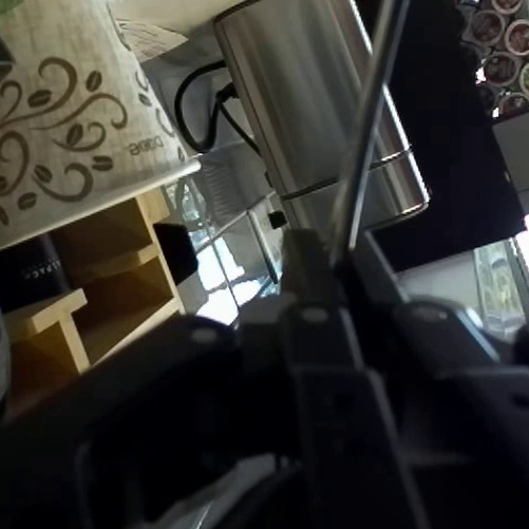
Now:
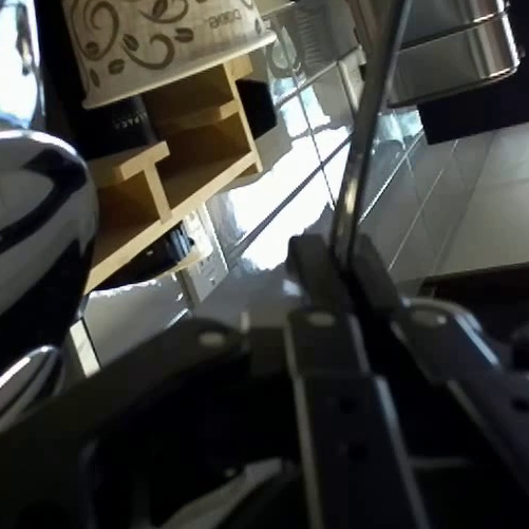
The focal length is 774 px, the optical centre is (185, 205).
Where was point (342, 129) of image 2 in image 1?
[257, 280]
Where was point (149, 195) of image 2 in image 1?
[66, 349]
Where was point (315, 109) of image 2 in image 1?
[228, 260]
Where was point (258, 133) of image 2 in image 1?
[179, 278]
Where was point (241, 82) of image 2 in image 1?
[158, 226]
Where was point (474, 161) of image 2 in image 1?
hidden
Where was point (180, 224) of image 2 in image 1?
hidden
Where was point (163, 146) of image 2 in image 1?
[79, 294]
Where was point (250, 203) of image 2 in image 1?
hidden
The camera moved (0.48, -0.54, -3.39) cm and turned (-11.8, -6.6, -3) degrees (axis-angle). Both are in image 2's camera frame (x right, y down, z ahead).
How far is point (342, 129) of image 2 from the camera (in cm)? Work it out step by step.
Same point in image 1: (257, 280)
Lens distortion: small
Without the rotation = (257, 280) rotated by (11.8, 6.6, 3) degrees = (349, 126)
Parallax in x = 349 - 342 = 7 px, too small to triangulate
Estimated depth ~ 109.4 cm
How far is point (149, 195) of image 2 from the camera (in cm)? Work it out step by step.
Same point in image 1: (66, 349)
Lens distortion: small
Without the rotation = (66, 349) rotated by (11.8, 6.6, 3) degrees = (154, 183)
Parallax in y = 183 - 195 = -12 px
Pixels from centre = 183 - 205 = -22 px
Depth = (focal length * move down - pixels from centre * move ahead) / parallax = (774 * (-0.54) - (-22) * (-3.39)) / (-12) = (-417.96 - 74.58) / (-12) = -492.54 / (-12) = 41.0 cm
